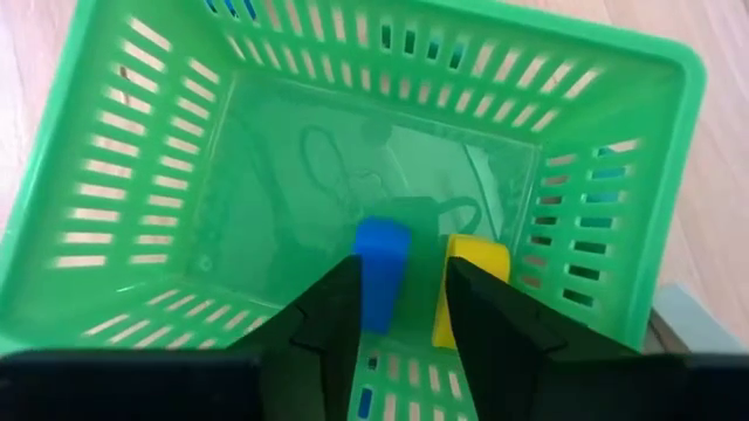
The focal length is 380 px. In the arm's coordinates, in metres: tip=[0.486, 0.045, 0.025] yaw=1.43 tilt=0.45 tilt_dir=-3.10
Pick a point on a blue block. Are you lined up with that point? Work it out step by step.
Blue block: at (380, 271)
Going straight down, the gripper lands at: (409, 273)
Offset right in the image ~ -0.008 m
Offset up in the image ~ 0.001 m
Image right, in the arm's axes = (cos(yaw), sin(yaw)) = (cos(1.43), sin(1.43)) = (0.140, 0.990)
Image up, in the arm's axes = (-sin(yaw), cos(yaw)) = (-0.990, 0.140)
Move = offset right * image right + offset up * image up = -0.008 * (0.140, 0.990) + 0.001 * (-0.990, 0.140) = (-0.002, -0.008) m
New position = tip + move = (0.486, 0.045) + (-0.002, -0.008) = (0.484, 0.037) m
Length of the move = sqrt((-0.002)**2 + (-0.008)**2) = 0.008 m
Lined up (within 0.02 m)? 0.008 < 0.02, so yes
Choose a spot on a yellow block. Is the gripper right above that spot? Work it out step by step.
Yellow block: at (479, 253)
Going straight down, the gripper lands at: (409, 273)
Offset right in the image ~ 0.022 m
Offset up in the image ~ 0.007 m
Image right, in the arm's axes = (cos(yaw), sin(yaw)) = (cos(1.43), sin(1.43)) = (0.140, 0.990)
Image up, in the arm's axes = (-sin(yaw), cos(yaw)) = (-0.990, 0.140)
Move = offset right * image right + offset up * image up = 0.022 * (0.140, 0.990) + 0.007 * (-0.990, 0.140) = (-0.004, 0.023) m
New position = tip + move = (0.486, 0.045) + (-0.004, 0.023) = (0.482, 0.068) m
Length of the move = sqrt((-0.004)**2 + 0.023**2) = 0.023 m
Lined up (within 0.02 m)? 0.023 >= 0.02, so no
